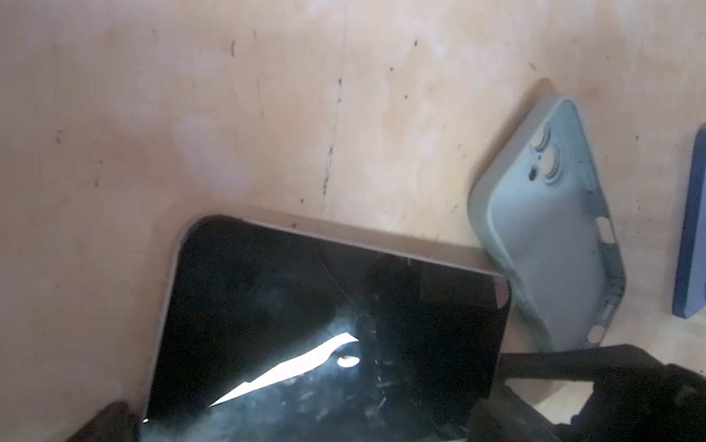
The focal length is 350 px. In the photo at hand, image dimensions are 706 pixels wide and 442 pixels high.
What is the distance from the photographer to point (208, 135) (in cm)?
9.3

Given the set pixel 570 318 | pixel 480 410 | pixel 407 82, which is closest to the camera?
pixel 480 410

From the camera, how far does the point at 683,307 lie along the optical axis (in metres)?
0.336

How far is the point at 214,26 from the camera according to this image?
90 mm

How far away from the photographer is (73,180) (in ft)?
0.247

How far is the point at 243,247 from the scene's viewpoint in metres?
0.096

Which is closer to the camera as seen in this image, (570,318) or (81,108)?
(81,108)

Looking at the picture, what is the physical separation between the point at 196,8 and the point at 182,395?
9.7cm

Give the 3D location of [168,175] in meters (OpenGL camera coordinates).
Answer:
(-0.049, 0.011, -0.088)

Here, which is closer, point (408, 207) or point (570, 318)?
point (408, 207)

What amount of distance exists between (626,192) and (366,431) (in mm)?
227

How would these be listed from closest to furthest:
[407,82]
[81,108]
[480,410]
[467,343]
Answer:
[81,108] → [480,410] → [407,82] → [467,343]

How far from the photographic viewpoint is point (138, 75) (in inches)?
3.19

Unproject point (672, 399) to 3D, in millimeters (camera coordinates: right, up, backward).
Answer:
(135, -72, -174)

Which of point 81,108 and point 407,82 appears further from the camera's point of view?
point 407,82

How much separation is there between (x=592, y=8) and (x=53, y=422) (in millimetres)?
272

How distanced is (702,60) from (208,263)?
0.375 metres

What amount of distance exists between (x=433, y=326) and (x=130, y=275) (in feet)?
0.355

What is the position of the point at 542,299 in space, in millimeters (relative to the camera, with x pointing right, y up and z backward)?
(100, -39, -209)

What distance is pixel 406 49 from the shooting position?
5.15 inches

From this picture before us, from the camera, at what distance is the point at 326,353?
11.5 centimetres

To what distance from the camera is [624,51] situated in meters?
0.227

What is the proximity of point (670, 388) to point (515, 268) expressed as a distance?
76 mm
